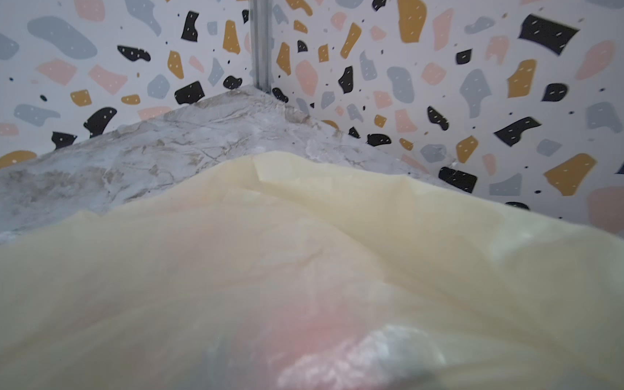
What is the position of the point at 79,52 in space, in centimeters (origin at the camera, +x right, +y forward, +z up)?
(-29.9, 31.1, 17.1)

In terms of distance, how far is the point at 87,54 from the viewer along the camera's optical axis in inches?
12.53

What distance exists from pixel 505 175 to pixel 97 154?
57.5 cm

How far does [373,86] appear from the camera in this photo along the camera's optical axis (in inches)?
17.23

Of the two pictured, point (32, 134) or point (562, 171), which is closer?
point (32, 134)

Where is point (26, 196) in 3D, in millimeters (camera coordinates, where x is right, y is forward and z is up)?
(-305, 249, -1)

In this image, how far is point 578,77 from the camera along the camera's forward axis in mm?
301

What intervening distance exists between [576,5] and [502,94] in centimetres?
9.3

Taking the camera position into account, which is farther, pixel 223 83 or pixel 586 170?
pixel 223 83

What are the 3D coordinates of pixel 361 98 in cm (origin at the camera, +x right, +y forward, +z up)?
(9.0, 45.9, 16.3)

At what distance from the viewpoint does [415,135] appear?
0.432m

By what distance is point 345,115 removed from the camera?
49.1 centimetres

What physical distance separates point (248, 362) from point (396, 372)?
122mm

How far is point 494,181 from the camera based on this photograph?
0.393m

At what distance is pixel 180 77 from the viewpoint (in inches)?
16.72

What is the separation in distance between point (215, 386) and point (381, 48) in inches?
17.78

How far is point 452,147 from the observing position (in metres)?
0.407

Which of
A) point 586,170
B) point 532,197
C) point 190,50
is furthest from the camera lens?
point 190,50

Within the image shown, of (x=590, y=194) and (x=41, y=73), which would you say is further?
(x=590, y=194)

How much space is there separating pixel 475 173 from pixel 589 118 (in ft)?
0.423

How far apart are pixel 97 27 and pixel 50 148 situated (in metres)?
0.163

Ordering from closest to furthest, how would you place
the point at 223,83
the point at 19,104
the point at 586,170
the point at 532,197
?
the point at 19,104 < the point at 586,170 < the point at 532,197 < the point at 223,83

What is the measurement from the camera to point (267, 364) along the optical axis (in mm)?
141
